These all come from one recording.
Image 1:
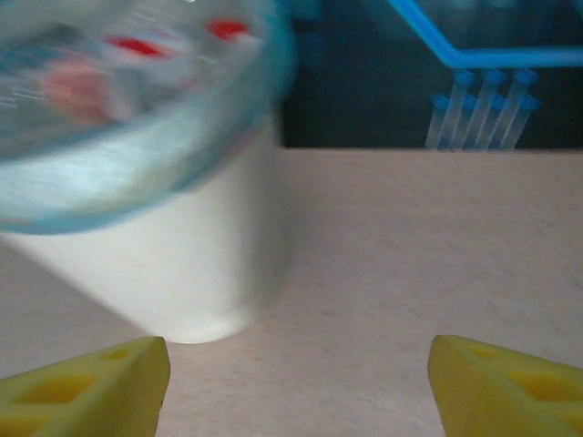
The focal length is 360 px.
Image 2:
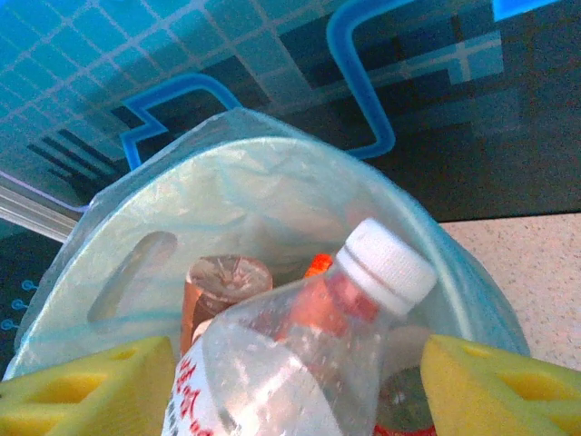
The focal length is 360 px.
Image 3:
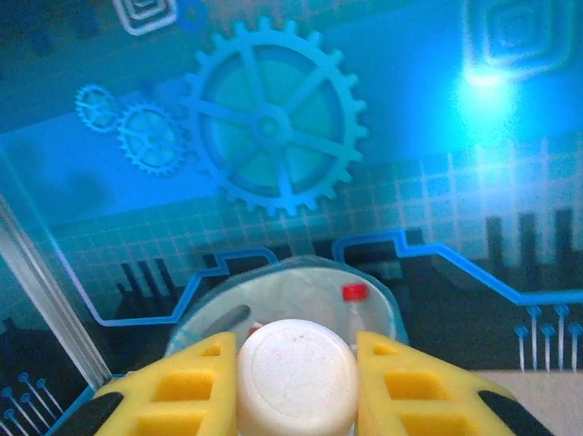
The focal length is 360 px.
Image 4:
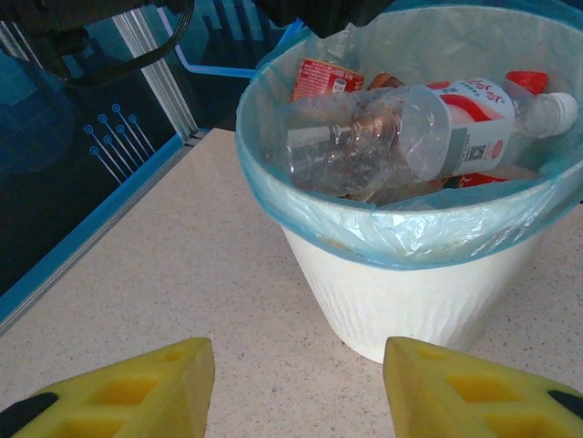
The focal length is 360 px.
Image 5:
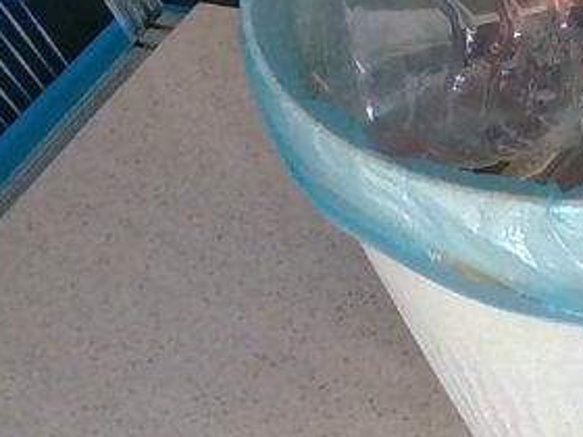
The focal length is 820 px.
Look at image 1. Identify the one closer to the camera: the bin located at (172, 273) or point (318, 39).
The bin located at (172, 273)
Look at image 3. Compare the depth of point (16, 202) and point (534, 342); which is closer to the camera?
Point (534, 342)
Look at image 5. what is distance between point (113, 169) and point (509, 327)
53.8cm
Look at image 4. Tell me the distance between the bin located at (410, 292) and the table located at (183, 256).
44.1cm
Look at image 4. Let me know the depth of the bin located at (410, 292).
25.5cm
